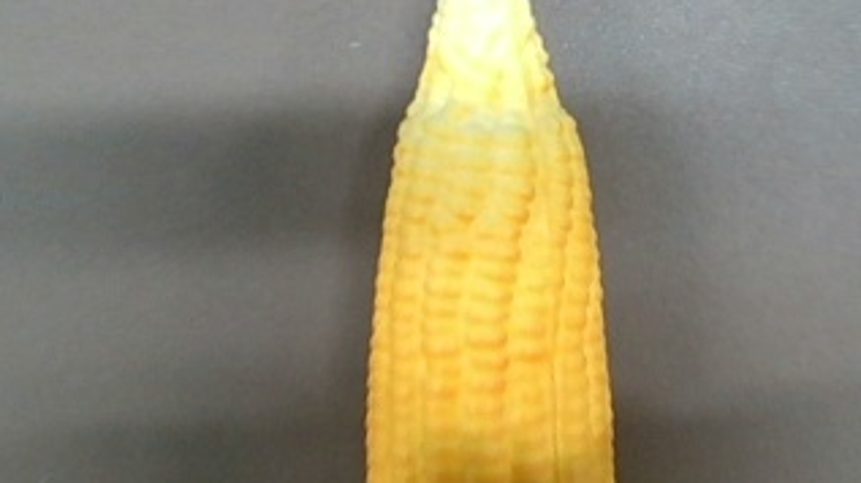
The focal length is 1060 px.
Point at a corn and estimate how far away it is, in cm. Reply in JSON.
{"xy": [492, 481], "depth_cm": 17.9}
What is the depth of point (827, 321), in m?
0.221
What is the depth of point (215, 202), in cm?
21.9
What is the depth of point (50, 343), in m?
0.220
